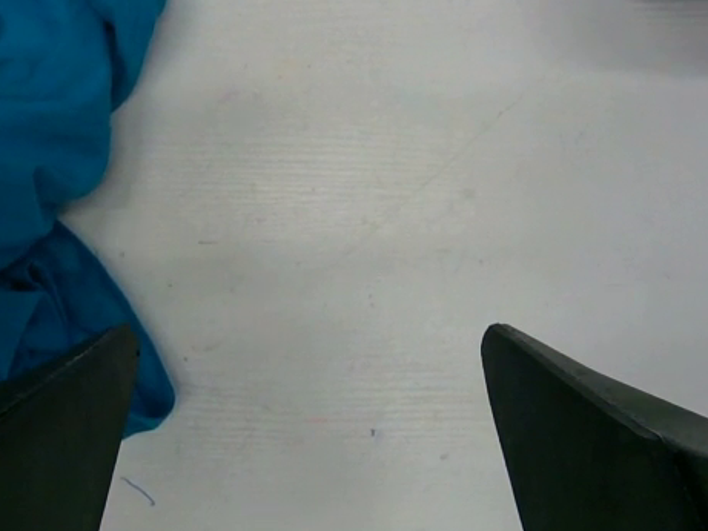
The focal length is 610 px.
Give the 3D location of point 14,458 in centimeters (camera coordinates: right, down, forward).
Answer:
(-5.1, 2.9, 8.6)

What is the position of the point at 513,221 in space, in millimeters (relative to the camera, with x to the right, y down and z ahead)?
(91, -25, 352)

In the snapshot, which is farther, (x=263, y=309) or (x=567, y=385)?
(x=263, y=309)

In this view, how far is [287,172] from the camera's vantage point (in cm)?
33.9

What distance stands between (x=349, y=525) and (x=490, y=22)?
29.9 centimetres

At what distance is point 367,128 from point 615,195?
0.148 meters

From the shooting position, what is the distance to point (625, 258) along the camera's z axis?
35.8 cm

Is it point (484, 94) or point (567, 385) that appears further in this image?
point (484, 94)

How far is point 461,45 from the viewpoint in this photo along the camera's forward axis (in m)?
0.349

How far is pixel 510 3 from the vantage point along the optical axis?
35.2cm

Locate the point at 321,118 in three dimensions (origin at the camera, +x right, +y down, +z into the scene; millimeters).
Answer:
(-19, -83, 341)

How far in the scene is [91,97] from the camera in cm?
29.9

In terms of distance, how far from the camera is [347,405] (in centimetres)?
34.2

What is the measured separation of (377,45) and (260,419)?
0.729 ft

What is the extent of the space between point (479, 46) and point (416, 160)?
0.075 metres

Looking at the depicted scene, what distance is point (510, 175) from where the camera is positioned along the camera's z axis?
0.352 meters

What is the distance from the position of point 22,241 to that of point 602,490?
0.905ft

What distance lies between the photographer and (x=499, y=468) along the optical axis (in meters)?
0.351

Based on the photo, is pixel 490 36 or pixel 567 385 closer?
pixel 567 385

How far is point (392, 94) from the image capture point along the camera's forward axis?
0.345 meters

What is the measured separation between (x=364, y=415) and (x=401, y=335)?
50 millimetres
